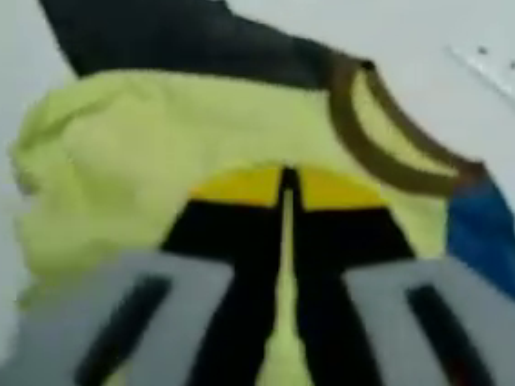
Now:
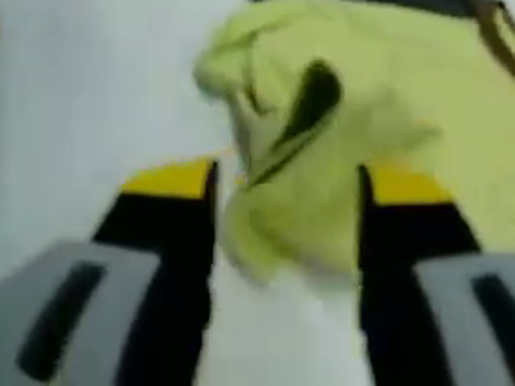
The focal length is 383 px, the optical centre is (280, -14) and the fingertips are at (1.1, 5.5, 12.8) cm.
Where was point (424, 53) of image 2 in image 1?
[252, 141]
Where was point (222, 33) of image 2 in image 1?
[35, 118]
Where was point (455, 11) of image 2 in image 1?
[302, 81]
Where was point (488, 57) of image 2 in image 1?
[335, 143]
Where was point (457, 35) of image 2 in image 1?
[299, 114]
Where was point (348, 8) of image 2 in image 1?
[170, 83]
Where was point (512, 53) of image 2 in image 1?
[367, 136]
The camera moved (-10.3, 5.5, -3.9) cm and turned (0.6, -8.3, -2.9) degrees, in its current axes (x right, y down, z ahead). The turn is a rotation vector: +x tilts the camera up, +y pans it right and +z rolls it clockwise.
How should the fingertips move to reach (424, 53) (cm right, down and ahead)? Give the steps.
In image 1: (252, 141)
Lens distortion: too large to triangulate
Estimated depth ≈ 28.1 cm
Right of the camera ≈ 11.3 cm
Down from the camera ≈ 5.2 cm
Offset = (right, down, depth) − fingertips = (11.3, 5.2, 28.1) − (1.1, 5.5, 12.8) = (10.2, -0.3, 15.3) cm
Between the fingers? no
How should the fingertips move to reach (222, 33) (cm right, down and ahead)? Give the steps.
In image 1: (35, 118)
Lens distortion: too large to triangulate
Estimated depth ≈ 28.4 cm
Right of the camera = (x − centre x) × depth ÷ focal length = (222 − 280) × 28.4 ÷ 383 = -4.3 cm
Down from the camera = (y − centre y) × depth ÷ focal length = (33 − (-14)) × 28.4 ÷ 383 = 3.5 cm
Offset = (right, down, depth) − fingertips = (-4.3, 3.5, 28.4) − (1.1, 5.5, 12.8) = (-5.4, -2.0, 15.6) cm
Between the fingers? no
